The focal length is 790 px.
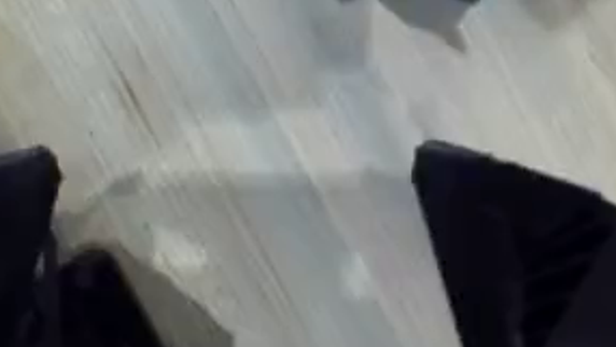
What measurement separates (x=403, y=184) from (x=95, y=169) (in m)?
0.144

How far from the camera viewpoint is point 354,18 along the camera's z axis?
36.6cm

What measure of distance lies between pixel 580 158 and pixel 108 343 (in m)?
0.235

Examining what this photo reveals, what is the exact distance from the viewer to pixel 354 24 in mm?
367

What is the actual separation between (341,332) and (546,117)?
0.457 ft

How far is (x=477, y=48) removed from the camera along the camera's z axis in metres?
0.374

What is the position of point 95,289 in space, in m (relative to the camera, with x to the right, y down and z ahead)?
(-0.097, 0.053, 0.356)

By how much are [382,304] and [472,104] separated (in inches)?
4.06

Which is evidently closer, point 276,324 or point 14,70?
point 14,70

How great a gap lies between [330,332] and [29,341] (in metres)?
0.139

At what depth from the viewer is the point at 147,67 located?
35.9 centimetres

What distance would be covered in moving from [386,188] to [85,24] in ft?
0.526

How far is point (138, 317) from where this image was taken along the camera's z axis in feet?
1.198

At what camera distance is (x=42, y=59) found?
35.3 centimetres

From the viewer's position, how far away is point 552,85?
1.244 ft

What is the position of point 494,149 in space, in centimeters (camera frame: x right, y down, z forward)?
(8.6, -1.2, 37.9)

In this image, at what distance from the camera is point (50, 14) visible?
0.351 meters

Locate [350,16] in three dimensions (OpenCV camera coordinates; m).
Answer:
(0.019, -0.074, 0.366)

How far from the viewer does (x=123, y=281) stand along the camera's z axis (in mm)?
365
